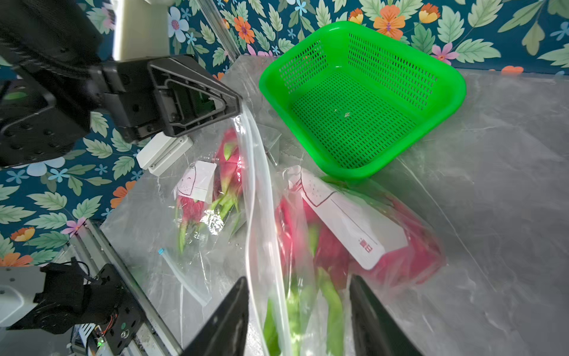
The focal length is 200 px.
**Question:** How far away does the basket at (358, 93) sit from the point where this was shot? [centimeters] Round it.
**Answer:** 49 centimeters.

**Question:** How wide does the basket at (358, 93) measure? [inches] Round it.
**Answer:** 10 inches.

